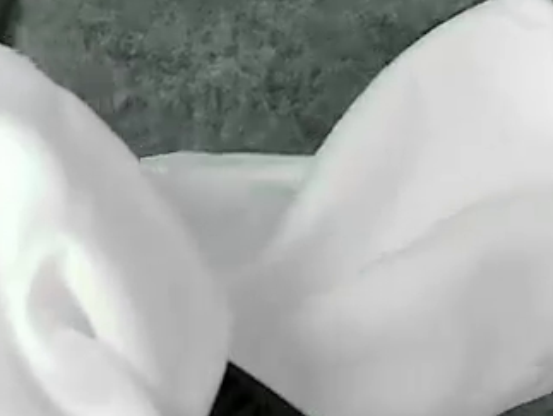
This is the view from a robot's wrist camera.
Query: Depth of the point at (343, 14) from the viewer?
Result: 27.8 cm
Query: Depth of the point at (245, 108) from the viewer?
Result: 27.4 cm
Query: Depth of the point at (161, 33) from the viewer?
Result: 27.2 cm
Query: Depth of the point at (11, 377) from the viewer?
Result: 9.3 cm
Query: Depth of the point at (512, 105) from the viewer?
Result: 22.6 cm
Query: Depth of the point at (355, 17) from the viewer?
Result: 27.8 cm
